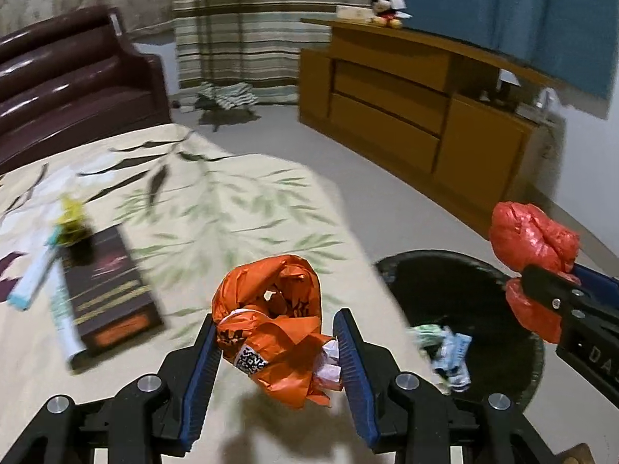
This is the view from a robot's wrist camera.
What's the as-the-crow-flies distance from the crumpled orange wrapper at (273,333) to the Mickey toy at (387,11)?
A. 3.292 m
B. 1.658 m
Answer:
B. 1.658 m
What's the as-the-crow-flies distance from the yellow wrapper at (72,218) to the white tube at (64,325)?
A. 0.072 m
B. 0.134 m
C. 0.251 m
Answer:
A. 0.072 m
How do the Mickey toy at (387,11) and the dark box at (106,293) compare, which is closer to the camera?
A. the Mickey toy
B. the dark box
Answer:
B. the dark box
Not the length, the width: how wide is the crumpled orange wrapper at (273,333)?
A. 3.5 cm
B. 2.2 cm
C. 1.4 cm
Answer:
A. 3.5 cm
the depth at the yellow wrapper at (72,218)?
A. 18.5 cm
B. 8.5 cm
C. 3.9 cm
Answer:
A. 18.5 cm
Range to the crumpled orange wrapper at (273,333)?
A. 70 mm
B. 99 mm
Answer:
B. 99 mm
